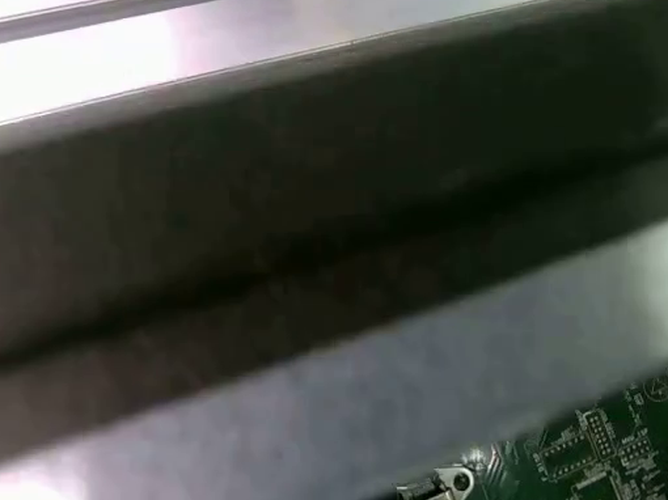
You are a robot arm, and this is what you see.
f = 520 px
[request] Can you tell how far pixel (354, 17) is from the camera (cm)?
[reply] about 22.4 centimetres
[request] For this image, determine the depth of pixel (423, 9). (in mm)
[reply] about 230 millimetres
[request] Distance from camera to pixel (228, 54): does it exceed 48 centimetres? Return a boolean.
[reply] false
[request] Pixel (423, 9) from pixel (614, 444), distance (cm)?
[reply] about 19.0 centimetres
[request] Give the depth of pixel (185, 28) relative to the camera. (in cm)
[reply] about 20.9 centimetres
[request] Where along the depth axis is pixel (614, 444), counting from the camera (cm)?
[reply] about 18.1 centimetres
